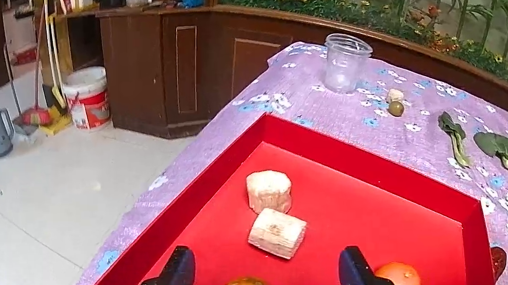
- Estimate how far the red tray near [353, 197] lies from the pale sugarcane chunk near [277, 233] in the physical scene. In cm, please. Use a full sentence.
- Measured point to point, the pale sugarcane chunk near [277, 233] and the red tray near [353, 197] are 10.6 cm apart.
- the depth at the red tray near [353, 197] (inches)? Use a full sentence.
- The distance between the lens and the red tray near [353, 197] is 10.0 in.
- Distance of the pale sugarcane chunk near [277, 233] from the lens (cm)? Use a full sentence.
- The range from the camera to the pale sugarcane chunk near [277, 233] is 17.9 cm.
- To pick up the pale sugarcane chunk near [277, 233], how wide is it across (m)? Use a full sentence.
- The real width of the pale sugarcane chunk near [277, 233] is roughly 0.033 m.
